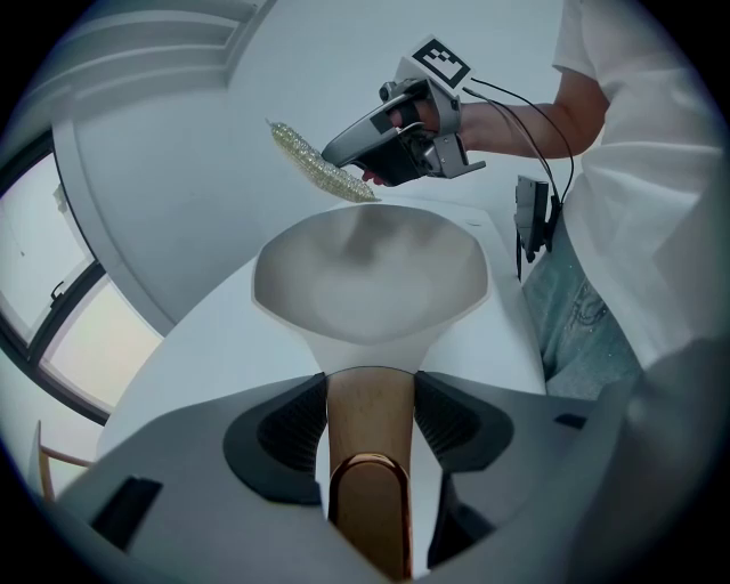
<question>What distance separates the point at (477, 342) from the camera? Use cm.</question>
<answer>I'd say 20.4 cm.</answer>
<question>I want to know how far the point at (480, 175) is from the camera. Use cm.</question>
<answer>Around 53.8 cm.</answer>
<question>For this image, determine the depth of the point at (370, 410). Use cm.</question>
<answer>7.1 cm, roughly.</answer>
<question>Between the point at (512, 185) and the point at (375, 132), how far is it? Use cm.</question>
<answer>The distance is about 73.5 cm.</answer>
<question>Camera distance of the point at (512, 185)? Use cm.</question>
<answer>About 50.2 cm from the camera.</answer>
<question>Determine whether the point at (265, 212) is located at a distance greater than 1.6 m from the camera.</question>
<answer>No.</answer>
